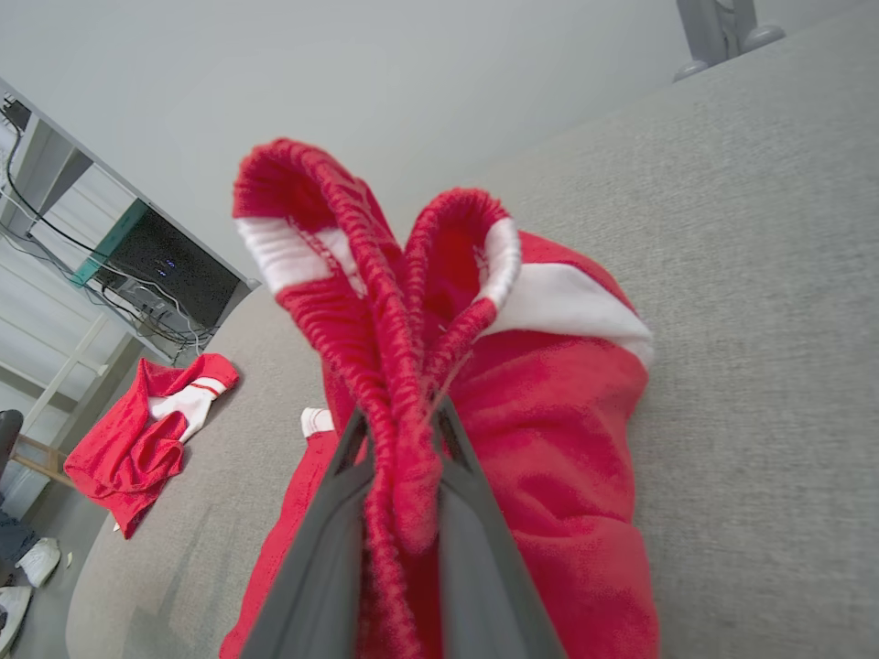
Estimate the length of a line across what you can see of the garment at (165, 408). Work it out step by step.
Actual size ≈ 18.5 cm
Endpoints: (96, 501), (206, 354)
Size in the image = √((206 − 96)² + (501 − 354)²) = 184 px
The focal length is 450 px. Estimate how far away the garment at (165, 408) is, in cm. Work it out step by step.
Distance from the camera = focal length × actual size ÷ size in the image = 450 × 18.5 ÷ 184 = 45.2 cm
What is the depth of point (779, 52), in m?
0.25
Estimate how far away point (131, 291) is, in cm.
187.2
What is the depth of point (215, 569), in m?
0.30
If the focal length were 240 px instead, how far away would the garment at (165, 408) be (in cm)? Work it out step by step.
Distance from the camera = focal length × actual size ÷ size in the image = 240 × 18.5 ÷ 184 = 24.1 cm
